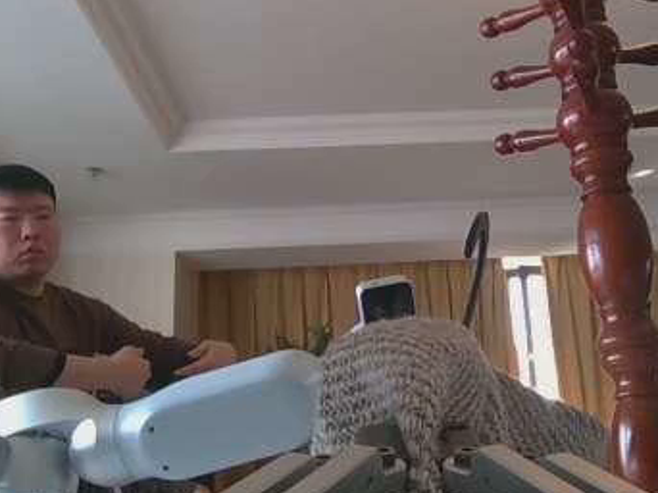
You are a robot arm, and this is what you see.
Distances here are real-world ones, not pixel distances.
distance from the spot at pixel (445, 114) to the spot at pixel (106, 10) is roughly 1.7 m
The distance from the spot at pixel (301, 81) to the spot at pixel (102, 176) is 1.4 m.
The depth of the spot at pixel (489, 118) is 3.8 m.
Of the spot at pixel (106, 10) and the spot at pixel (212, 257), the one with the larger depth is the spot at pixel (212, 257).
